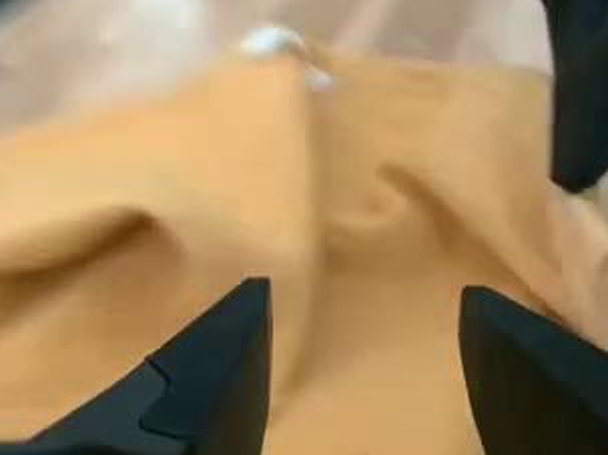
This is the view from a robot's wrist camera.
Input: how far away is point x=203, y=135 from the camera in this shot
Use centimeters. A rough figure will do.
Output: 25 centimeters.
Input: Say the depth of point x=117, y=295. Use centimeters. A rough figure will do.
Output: 20 centimeters.
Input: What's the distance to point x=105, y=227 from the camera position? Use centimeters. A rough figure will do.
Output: 20 centimeters.
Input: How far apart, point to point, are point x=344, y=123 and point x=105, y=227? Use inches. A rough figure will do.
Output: 5 inches.
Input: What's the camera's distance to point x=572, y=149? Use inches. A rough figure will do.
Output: 7 inches.
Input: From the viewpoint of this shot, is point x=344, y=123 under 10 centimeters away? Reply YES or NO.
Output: NO.
